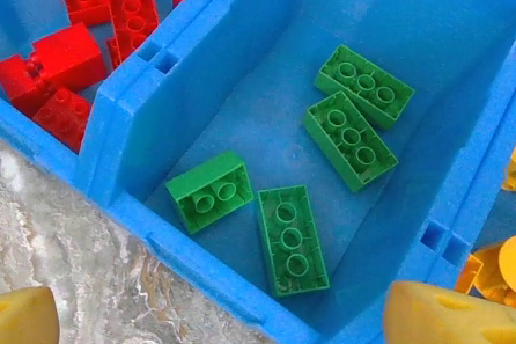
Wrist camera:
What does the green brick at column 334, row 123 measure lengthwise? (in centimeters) 6.3 centimeters
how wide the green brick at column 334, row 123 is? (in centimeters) 3.6 centimeters
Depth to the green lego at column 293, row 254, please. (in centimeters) 26.8 centimeters
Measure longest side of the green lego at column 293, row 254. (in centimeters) 6.3 centimeters
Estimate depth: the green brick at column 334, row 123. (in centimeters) 31.8 centimeters
